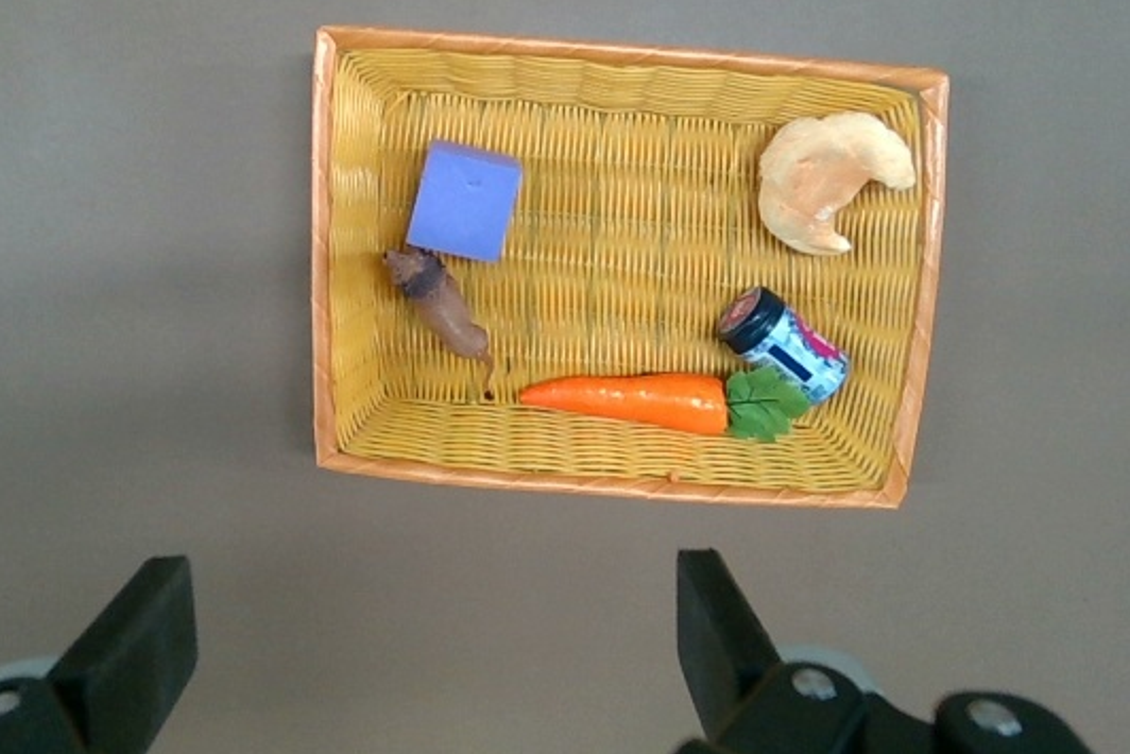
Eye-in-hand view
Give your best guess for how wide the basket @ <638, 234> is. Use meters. approximately 0.392 meters
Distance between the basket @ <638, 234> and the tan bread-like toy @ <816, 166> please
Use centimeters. approximately 12.4 centimeters
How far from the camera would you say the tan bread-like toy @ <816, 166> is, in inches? approximately 20.3 inches
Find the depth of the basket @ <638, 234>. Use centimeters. approximately 57.3 centimeters
